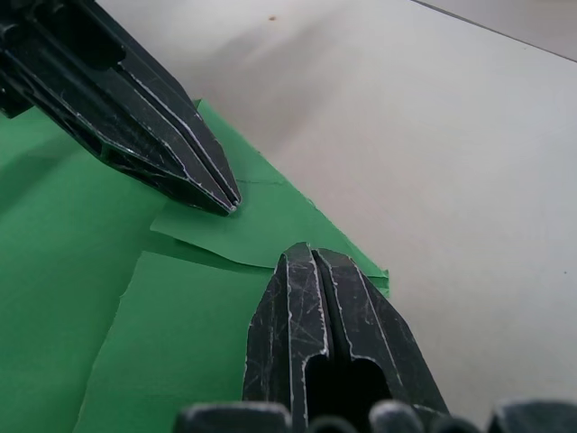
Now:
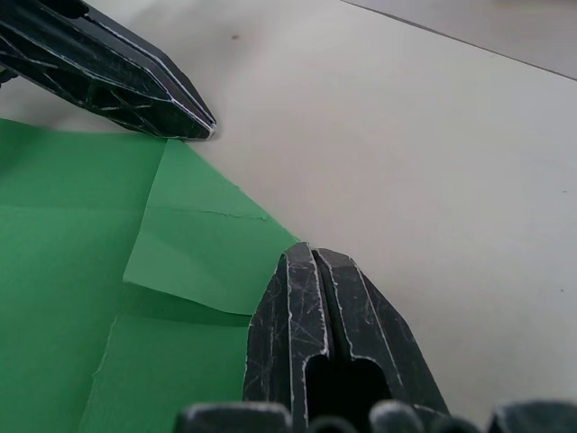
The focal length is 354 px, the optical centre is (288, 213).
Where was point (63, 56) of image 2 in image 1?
moved
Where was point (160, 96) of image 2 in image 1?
moved
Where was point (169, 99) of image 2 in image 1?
moved
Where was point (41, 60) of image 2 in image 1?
moved
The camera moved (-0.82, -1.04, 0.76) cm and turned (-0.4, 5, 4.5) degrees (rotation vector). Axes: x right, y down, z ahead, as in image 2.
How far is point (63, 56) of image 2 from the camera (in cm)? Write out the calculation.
Match in image 1: it moved, so can't triangulate
Depth ~ 10.8 cm
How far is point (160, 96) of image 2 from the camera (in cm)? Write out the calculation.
Match in image 1: it moved, so can't triangulate
Depth ~ 11.6 cm
